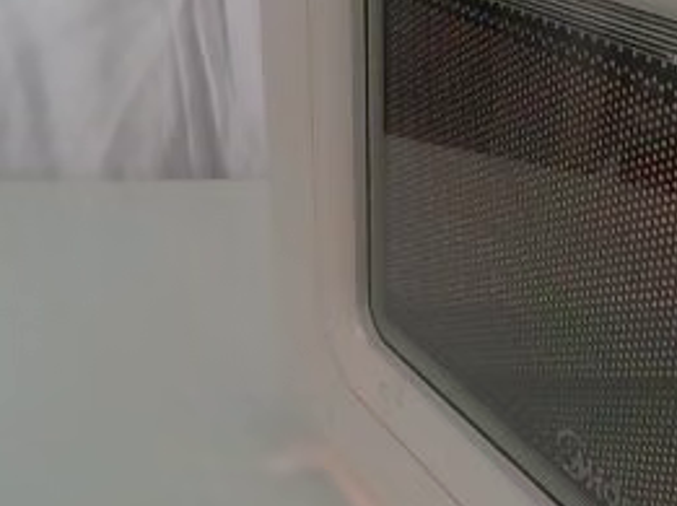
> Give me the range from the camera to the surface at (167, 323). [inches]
20.3 inches
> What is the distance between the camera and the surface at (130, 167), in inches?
28.7 inches
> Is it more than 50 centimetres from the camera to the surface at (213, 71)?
Yes
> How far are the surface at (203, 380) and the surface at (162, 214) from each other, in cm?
18.2 centimetres
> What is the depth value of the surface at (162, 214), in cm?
62.9 centimetres
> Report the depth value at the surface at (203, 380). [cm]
47.1 centimetres
